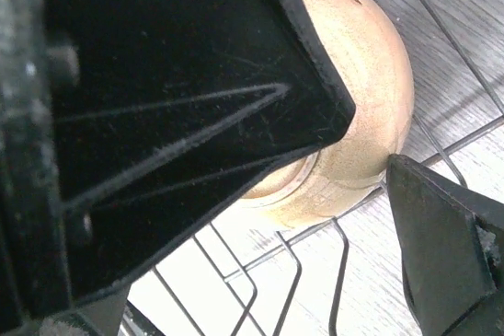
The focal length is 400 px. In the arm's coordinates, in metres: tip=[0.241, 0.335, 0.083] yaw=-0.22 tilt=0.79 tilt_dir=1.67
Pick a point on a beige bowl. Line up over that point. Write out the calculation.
Beige bowl: pixel (314, 188)
Spot straight below the gripper: (309, 130)
Gap right in the picture ≈ 0.020 m
Gap up in the picture ≈ -0.005 m
Picture right, in the arm's axes = (cos(yaw), sin(yaw)) = (cos(-0.22), sin(-0.22)) = (0.976, -0.218)
Picture up, in the arm's axes = (-sin(yaw), cos(yaw)) = (0.218, 0.976)
Move = gap right · picture right + gap up · picture up = 0.020 · (0.976, -0.218) + (-0.005) · (0.218, 0.976) = (0.018, -0.009) m
Goal = tip + move = (0.241, 0.335) + (0.018, -0.009) = (0.259, 0.326) m
Length of the move = √(0.018² + (-0.009)²) = 0.02012 m
Lined up before the move (within 0.02 m)? 0.02012 ≥ 0.02, so no
